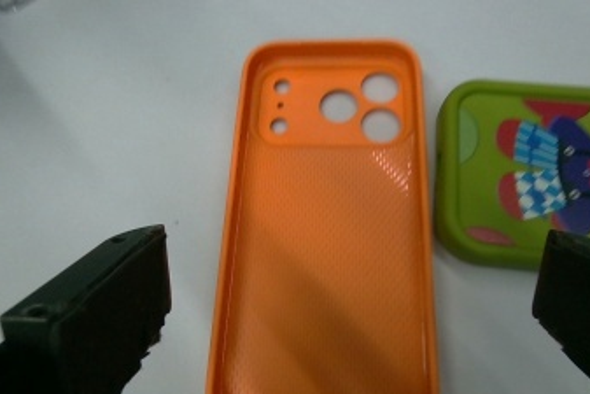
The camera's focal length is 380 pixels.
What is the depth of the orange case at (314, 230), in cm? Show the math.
Actual size ≈ 7.9 cm
Edge pixels: (224, 230), (431, 230)
Apparent size = 431 - 224 = 207 px
Distance = focal length * actual size / apparent size = 380 * 7.9 / 207 = 14.5 cm
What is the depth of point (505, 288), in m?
0.139
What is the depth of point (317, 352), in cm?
13.5
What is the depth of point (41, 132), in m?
0.178
